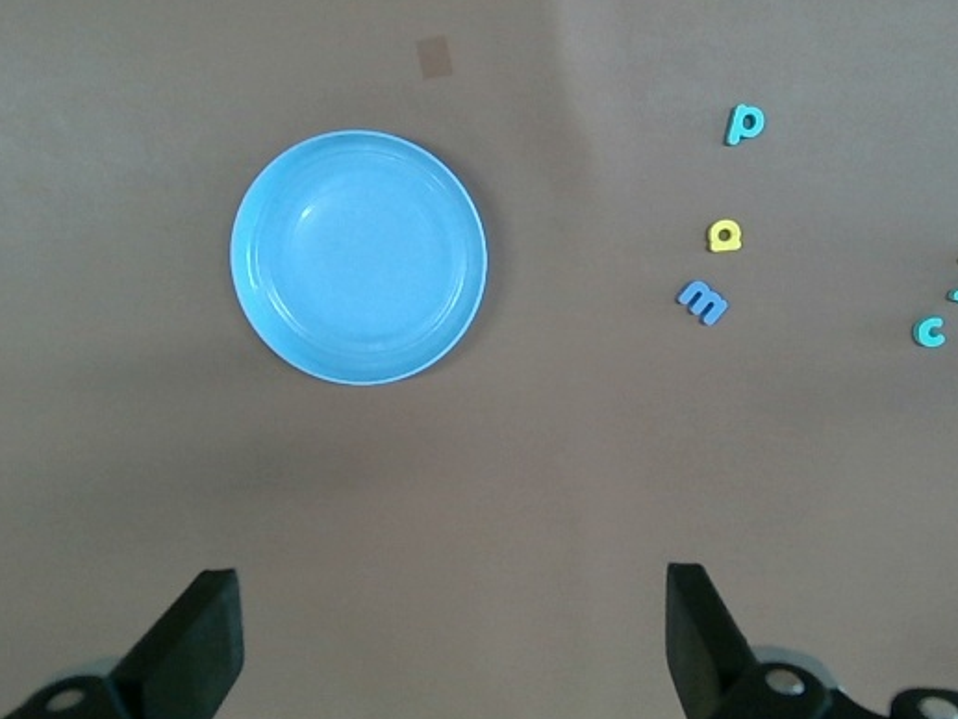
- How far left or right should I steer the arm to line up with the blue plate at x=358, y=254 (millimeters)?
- 105 millimeters left, approximately.
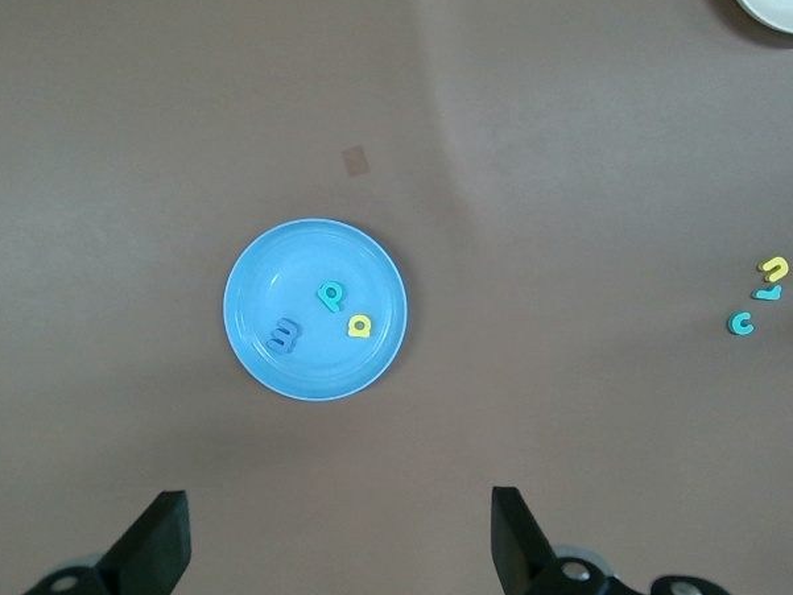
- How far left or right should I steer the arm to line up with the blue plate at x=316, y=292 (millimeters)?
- 56 millimeters left, approximately.
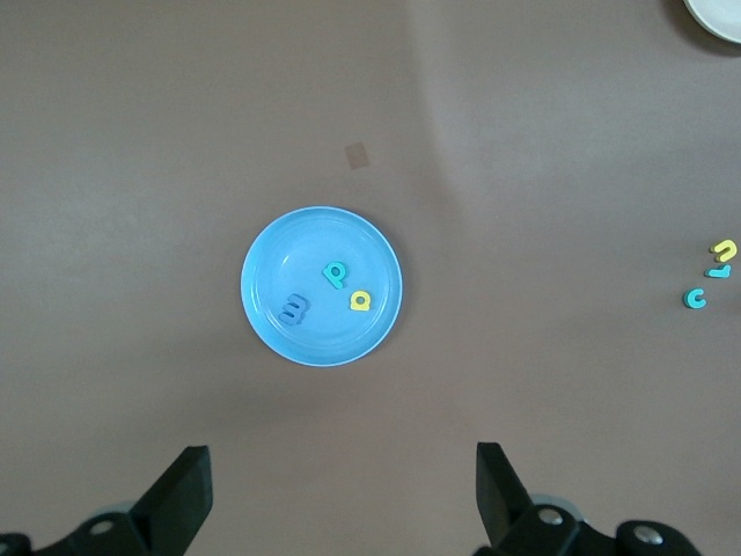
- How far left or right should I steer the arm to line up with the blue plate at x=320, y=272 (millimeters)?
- 59 millimeters left, approximately.
